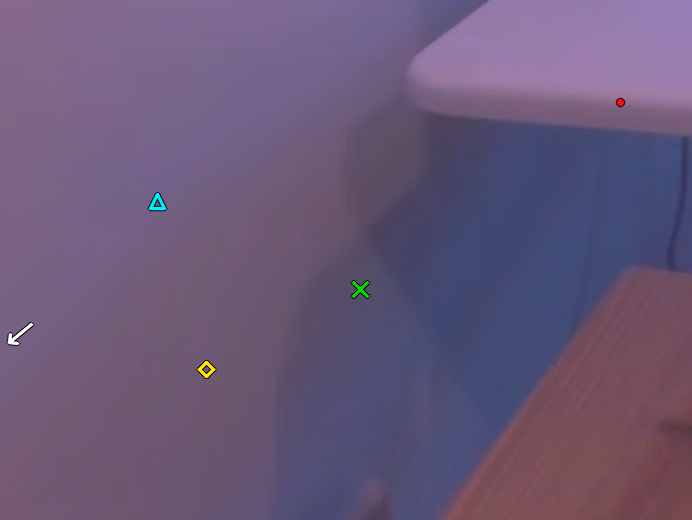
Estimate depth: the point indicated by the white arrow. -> approx. 28.0 in
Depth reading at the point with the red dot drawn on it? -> approx. 31.5 in
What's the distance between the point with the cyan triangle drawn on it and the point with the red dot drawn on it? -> approx. 10.8 in
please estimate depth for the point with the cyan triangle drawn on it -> approx. 31.5 in
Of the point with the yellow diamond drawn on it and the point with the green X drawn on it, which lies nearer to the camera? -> the point with the yellow diamond drawn on it
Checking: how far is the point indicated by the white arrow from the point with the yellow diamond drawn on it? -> approx. 7.1 in
